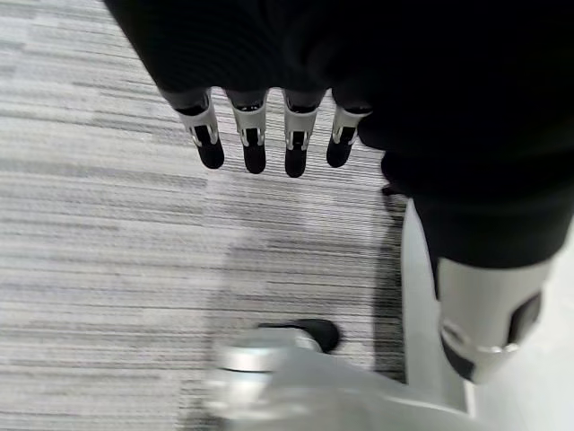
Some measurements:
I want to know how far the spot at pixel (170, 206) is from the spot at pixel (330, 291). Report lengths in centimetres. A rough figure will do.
Around 39 centimetres.

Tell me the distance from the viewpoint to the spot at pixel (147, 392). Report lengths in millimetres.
Around 521 millimetres.

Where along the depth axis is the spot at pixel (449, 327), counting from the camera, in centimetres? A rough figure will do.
Around 7 centimetres.

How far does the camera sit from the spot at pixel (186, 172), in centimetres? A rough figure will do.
Around 63 centimetres.

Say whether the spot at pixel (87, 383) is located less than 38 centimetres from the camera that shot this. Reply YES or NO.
NO.

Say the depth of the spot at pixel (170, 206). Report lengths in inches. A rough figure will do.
Around 24 inches.

